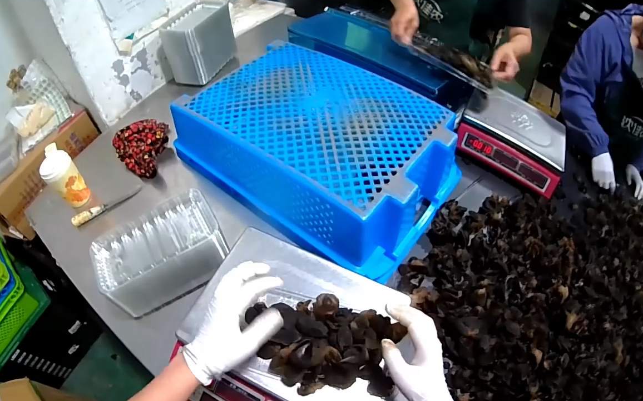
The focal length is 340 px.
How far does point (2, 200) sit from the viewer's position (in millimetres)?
731

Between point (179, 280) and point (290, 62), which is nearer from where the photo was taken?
point (179, 280)

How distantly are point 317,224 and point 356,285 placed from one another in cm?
14.5

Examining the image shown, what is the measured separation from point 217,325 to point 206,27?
3.049 ft

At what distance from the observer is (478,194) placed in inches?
29.78

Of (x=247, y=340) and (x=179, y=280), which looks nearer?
(x=247, y=340)

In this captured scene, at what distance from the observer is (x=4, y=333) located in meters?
0.755

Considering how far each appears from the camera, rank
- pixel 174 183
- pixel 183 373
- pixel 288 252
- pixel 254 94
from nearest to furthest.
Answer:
pixel 183 373
pixel 288 252
pixel 254 94
pixel 174 183

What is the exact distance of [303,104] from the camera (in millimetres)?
674

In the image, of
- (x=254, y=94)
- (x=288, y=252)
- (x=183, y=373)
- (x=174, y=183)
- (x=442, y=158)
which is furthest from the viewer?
(x=174, y=183)

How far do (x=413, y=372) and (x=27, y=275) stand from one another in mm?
1441

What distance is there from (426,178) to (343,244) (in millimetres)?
233

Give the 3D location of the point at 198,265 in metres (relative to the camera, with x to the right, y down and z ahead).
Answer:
(-0.212, 0.109, 0.556)

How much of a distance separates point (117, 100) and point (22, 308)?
0.802m

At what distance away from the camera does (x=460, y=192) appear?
0.763 m

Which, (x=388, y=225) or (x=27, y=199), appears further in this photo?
(x=27, y=199)

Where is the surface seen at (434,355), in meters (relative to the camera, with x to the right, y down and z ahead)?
(0.136, 0.174, 0.352)

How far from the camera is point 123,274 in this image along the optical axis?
1.645 ft

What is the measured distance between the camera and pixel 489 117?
2.548ft

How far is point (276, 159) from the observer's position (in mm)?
587

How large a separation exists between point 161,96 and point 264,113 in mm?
573

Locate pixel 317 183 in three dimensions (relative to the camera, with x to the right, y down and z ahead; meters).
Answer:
(-0.005, -0.027, 0.550)

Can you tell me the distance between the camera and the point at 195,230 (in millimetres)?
560
